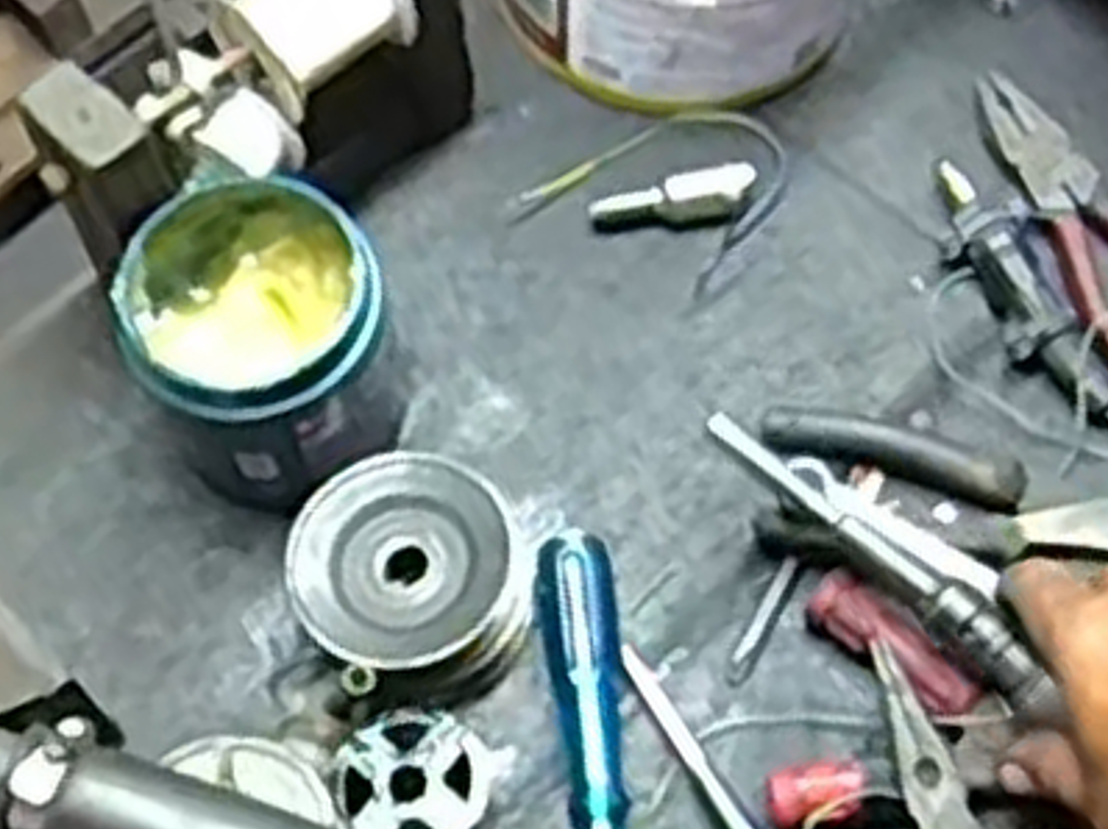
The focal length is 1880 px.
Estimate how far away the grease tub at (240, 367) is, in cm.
71.3
